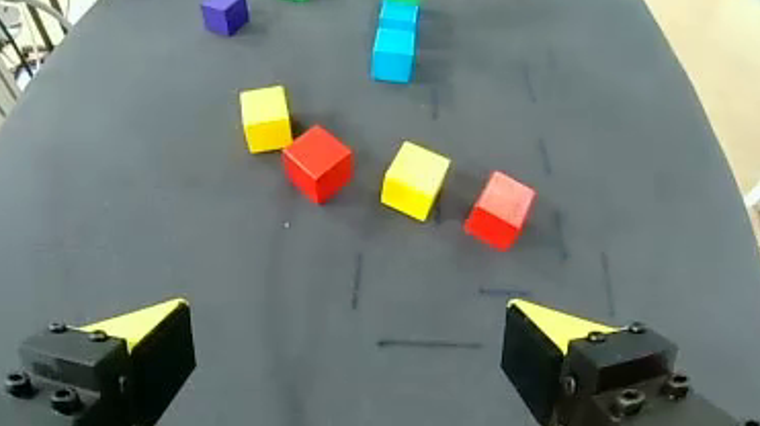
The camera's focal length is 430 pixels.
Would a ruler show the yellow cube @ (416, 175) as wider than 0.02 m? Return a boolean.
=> True
